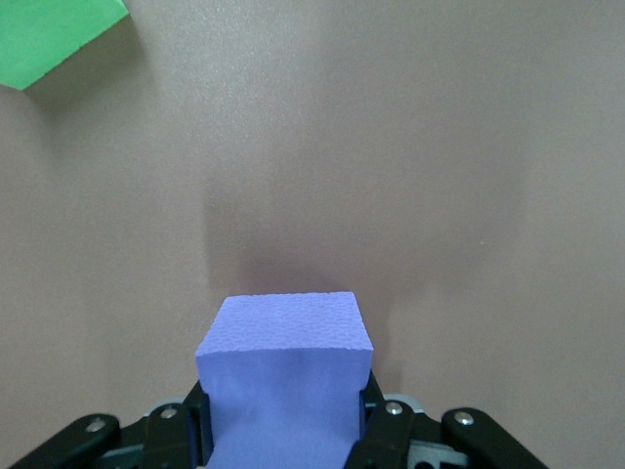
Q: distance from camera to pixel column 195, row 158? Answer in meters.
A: ~0.172 meters
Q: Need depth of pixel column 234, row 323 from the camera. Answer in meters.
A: ~0.142 meters
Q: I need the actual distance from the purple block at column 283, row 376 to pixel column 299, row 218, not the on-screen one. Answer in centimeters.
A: ~7.7 centimeters
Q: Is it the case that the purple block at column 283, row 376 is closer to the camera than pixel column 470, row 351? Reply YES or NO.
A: YES
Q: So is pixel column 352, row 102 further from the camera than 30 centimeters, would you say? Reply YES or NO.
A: NO
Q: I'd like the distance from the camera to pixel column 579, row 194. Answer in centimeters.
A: ~17.7 centimeters
